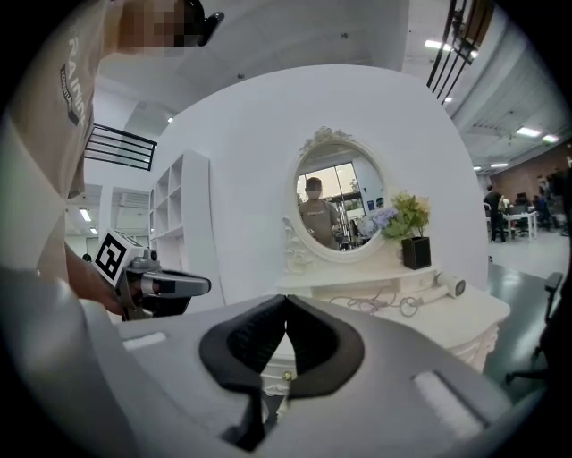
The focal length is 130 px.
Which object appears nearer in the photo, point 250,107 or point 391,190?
point 391,190

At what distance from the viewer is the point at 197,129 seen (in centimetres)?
128.2

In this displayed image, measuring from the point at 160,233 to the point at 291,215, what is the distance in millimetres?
1463

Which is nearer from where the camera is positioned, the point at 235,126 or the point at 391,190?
the point at 391,190

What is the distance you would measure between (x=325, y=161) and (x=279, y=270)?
2.272ft

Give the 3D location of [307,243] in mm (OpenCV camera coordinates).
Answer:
(112, 84, 697)

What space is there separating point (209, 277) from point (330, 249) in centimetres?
93.2

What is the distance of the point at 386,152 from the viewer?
55.4 cm

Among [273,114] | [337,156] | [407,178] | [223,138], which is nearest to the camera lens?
[407,178]

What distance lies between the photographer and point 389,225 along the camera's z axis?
1.551 feet

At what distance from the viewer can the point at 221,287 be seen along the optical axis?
1031mm

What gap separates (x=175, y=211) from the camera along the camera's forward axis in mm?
1016

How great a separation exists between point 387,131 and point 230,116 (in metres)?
1.32

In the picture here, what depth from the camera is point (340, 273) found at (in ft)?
2.07

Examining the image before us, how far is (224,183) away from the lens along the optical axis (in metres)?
1.01

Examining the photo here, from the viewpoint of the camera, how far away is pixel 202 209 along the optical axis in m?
1.01

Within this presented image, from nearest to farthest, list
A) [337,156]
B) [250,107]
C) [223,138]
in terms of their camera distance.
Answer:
[337,156], [250,107], [223,138]

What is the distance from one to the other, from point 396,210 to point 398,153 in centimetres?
35.2

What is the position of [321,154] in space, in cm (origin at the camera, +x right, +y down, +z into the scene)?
(19.9, -41.8, 70.2)

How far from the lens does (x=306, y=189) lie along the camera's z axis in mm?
736

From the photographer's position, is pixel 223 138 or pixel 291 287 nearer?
pixel 291 287

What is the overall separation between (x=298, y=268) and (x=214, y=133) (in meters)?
1.47

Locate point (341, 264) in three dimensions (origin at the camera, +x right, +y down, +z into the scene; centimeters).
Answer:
(27.5, 18.2, 63.1)
